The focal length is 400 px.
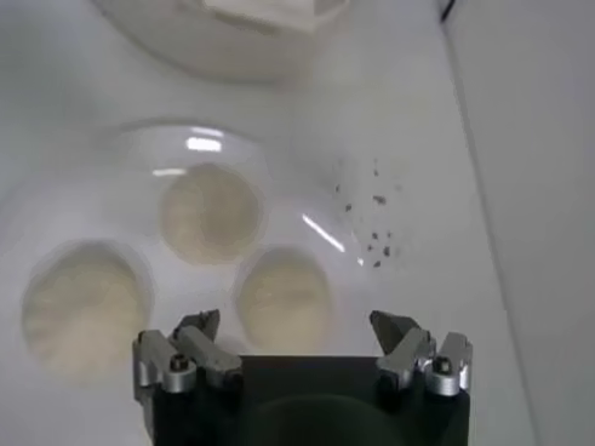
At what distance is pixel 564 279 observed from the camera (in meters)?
0.408

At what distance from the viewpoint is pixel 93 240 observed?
0.959 ft

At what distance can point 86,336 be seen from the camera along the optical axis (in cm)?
27.7

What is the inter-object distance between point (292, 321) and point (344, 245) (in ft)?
0.281

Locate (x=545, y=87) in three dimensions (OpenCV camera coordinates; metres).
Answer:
(0.264, -0.143, 0.432)

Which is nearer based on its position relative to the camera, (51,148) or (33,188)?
(33,188)

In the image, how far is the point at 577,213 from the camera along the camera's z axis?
39.7 cm

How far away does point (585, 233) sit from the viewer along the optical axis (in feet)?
1.280

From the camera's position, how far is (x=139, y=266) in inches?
11.88

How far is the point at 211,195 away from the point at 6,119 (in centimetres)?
16.6

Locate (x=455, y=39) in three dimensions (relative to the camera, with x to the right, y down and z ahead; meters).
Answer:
(0.195, -0.228, 0.501)

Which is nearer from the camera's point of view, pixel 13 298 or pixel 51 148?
pixel 13 298

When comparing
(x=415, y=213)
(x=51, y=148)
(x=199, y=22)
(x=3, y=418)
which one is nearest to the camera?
(x=3, y=418)

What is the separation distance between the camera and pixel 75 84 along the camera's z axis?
0.318m

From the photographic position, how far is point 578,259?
395 millimetres

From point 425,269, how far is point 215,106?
0.259m

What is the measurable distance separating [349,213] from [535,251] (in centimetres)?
21.2

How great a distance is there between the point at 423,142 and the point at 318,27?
0.548 feet

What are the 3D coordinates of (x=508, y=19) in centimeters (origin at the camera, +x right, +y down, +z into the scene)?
(24.6, -23.7, 47.4)

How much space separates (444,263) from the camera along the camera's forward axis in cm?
41.3

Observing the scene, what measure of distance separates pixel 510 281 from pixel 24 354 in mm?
454

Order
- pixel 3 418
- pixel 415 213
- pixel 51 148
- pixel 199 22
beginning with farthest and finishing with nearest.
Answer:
1. pixel 415 213
2. pixel 199 22
3. pixel 51 148
4. pixel 3 418

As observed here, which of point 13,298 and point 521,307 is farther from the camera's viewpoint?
point 521,307
